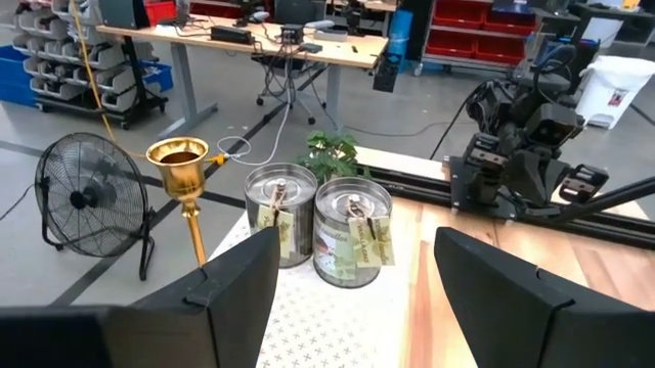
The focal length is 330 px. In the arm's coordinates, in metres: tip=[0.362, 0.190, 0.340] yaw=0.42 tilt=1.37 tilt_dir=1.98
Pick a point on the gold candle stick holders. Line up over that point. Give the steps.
Gold candle stick holders: at (184, 178)
Where the gripper would land: below the image
Error right in the image ≈ -0.091 m
Error up in the image ≈ 0.076 m
Image right, in the arm's axes = (cos(yaw), sin(yaw)) = (cos(0.42), sin(0.42)) = (0.913, 0.408)
Image up, in the arm's axes = (-sin(yaw), cos(yaw)) = (-0.408, 0.913)
Move = error right · image right + error up · image up = -0.091 · (0.913, 0.408) + 0.076 · (-0.408, 0.913) = (-0.114, 0.032) m
Target = tip + move = (0.362, 0.190) + (-0.114, 0.032) = (0.248, 0.222) m
Length of the move = √((-0.114)² + 0.032²) = 0.118 m
Already lined up (within 0.02 m)? 0.118 ≥ 0.02, so no
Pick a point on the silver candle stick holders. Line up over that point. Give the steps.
Silver candle stick holders: at (350, 230)
Where the gripper would land: below the image
Error right in the image ≈ 0.011 m
Error up in the image ≈ 0.150 m
Image right, in the arm's axes = (cos(yaw), sin(yaw)) = (cos(0.42), sin(0.42)) = (0.913, 0.408)
Image up, in the arm's axes = (-sin(yaw), cos(yaw)) = (-0.408, 0.913)
Move = error right · image right + error up · image up = 0.011 · (0.913, 0.408) + 0.150 · (-0.408, 0.913) = (-0.051, 0.141) m
Target = tip + move = (0.362, 0.190) + (-0.051, 0.141) = (0.311, 0.331) m
Length of the move = √((-0.051)² + 0.141²) = 0.150 m
Already lined up (within 0.02 m)? 0.150 ≥ 0.02, so no
